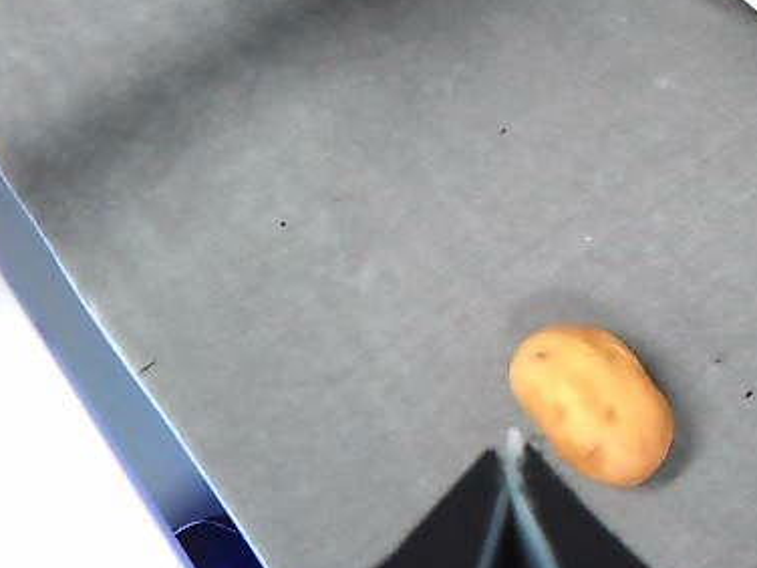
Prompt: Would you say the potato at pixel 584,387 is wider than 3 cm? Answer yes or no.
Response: Yes

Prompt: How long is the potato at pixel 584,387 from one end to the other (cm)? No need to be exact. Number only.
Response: 9

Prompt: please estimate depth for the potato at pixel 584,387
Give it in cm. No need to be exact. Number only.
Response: 44

